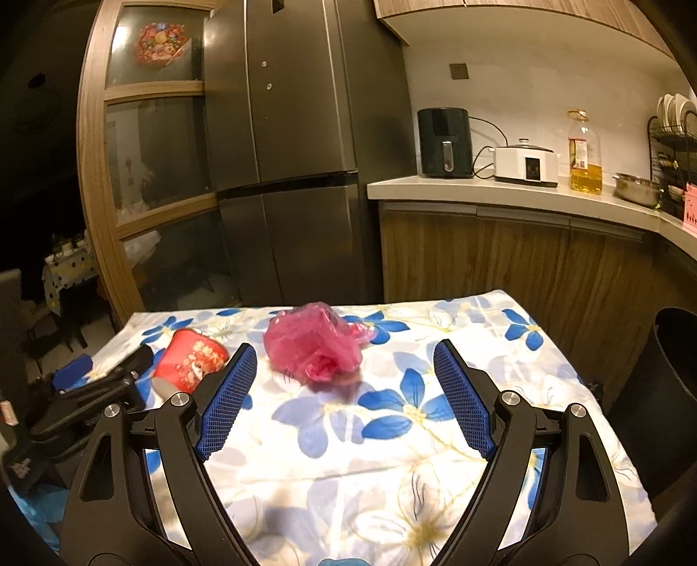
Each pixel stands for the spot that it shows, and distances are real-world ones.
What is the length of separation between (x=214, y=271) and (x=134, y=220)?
0.510 m

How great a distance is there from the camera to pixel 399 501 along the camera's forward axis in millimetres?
135

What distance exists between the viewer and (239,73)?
721 mm

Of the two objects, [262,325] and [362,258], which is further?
[362,258]

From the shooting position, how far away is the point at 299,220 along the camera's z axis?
2.785 feet

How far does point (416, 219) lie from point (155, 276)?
3.533 feet

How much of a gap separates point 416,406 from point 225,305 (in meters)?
1.304

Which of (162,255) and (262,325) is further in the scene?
(162,255)

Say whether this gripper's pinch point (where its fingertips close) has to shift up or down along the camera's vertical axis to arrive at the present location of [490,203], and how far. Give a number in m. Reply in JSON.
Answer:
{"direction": "up", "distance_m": 0.240}

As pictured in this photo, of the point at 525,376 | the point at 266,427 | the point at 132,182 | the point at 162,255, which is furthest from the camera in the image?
the point at 162,255

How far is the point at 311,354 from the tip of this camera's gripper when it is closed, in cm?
11.0

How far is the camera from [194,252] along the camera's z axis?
112.2 cm

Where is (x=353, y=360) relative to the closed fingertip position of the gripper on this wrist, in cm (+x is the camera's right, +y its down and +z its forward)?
(0.6, 3.8, 10.0)

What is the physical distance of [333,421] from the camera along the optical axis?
0.215 metres

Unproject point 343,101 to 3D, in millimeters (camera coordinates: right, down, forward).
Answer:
(-6, -499, 636)

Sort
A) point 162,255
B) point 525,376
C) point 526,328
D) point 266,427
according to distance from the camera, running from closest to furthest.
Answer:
point 266,427 → point 525,376 → point 526,328 → point 162,255

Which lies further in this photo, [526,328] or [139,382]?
[526,328]

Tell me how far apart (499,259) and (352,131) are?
0.571 metres

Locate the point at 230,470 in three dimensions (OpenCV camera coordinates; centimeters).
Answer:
(-9.6, 16.3, 16.3)

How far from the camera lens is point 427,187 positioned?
708mm

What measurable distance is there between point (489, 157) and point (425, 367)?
988 millimetres

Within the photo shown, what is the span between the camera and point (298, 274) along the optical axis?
953 millimetres

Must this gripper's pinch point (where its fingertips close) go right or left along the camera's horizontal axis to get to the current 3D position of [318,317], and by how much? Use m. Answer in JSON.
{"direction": "left", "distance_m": 0.023}

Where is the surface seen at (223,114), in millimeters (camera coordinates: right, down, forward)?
(-489, -655, 841)

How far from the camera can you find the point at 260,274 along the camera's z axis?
1.082 metres

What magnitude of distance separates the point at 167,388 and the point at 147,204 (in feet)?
3.397

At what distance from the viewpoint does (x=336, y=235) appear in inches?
31.48
